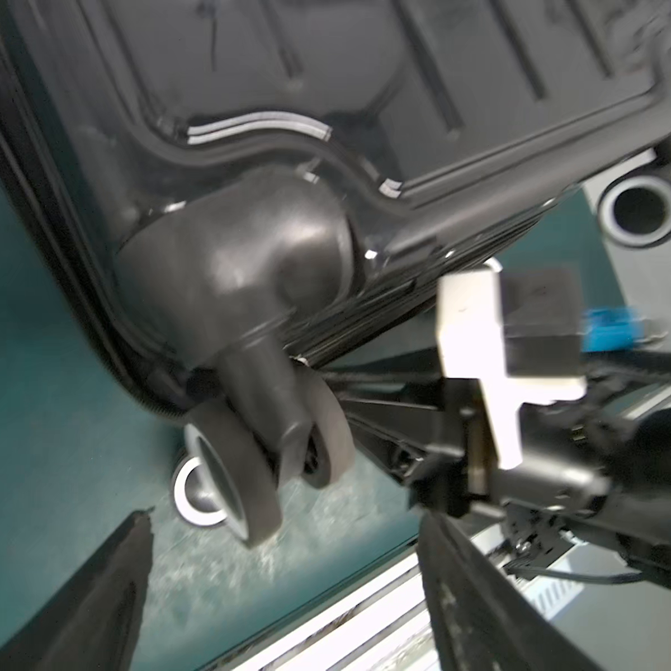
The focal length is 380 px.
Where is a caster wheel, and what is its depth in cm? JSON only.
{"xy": [198, 506], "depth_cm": 29.6}
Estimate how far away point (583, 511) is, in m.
0.190
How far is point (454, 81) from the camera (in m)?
0.166
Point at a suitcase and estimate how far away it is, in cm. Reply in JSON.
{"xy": [254, 164], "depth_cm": 12.3}
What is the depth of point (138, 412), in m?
0.300
